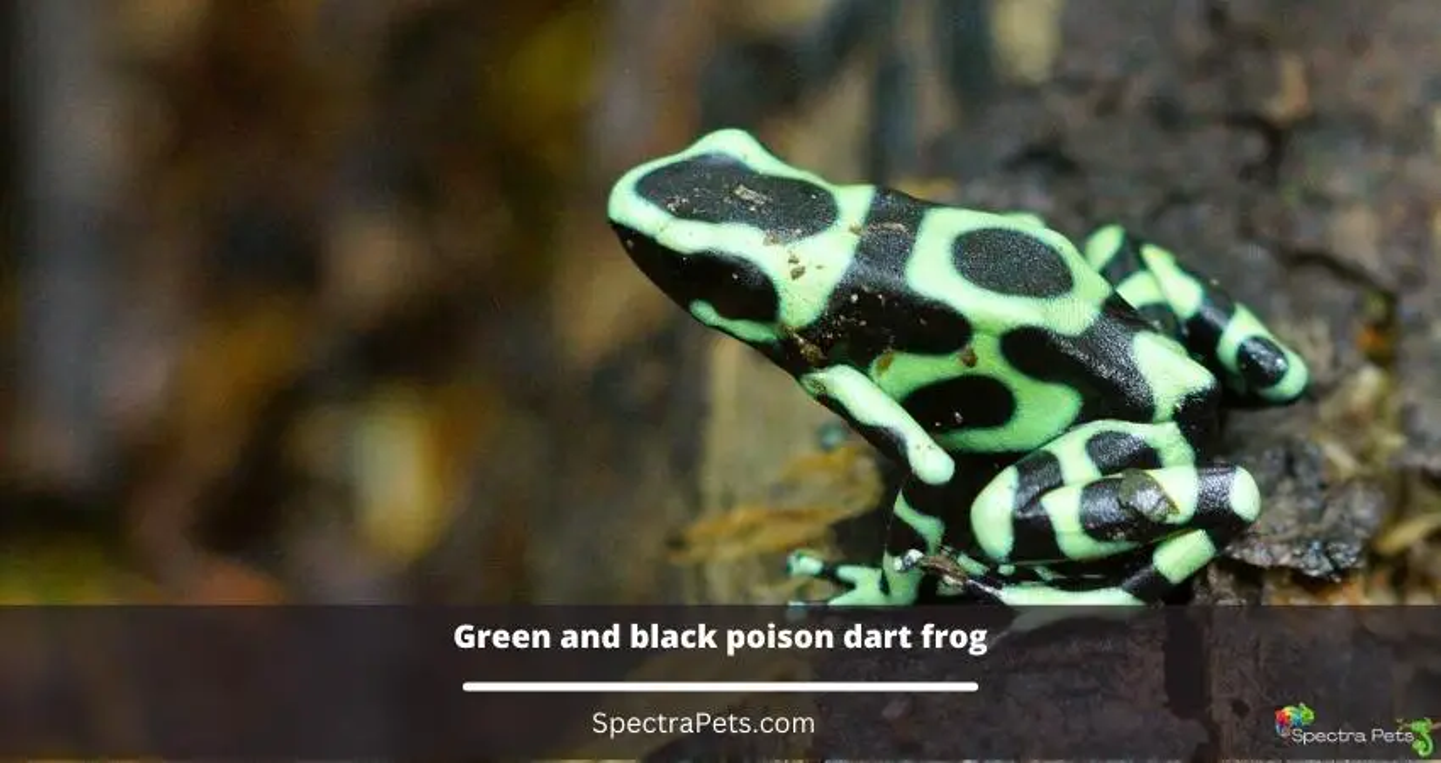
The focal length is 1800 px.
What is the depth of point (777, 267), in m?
0.10
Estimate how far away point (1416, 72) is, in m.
0.12
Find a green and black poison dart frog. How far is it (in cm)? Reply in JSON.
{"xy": [975, 373], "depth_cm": 9.6}
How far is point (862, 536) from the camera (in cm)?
10.8
